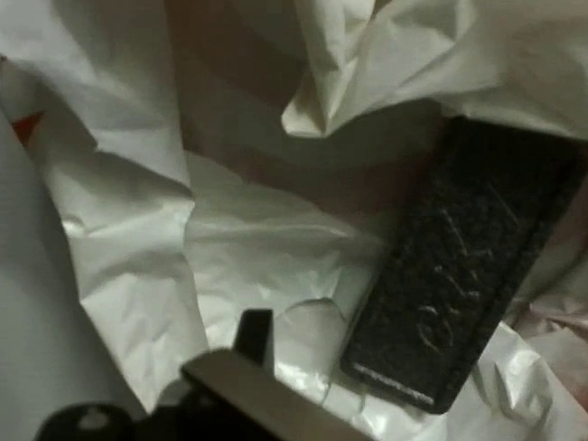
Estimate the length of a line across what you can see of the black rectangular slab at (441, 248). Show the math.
Real size ≈ 5.0 cm
Opposite edges: (398, 227), (520, 287)
Apparent size = √((520 - 398)² + (287 - 227)²) = 136 px
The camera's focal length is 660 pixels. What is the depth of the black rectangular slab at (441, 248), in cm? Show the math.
Distance = focal length · real size / apparent size = 660 · 5.0 / 136 = 24.3 cm
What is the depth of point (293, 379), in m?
0.308
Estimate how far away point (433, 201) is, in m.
0.241
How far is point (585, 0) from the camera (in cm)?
17.2
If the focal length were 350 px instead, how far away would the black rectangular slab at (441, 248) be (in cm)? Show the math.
Distance = focal length · real size / apparent size = 350 · 5.0 / 136 = 12.9 cm
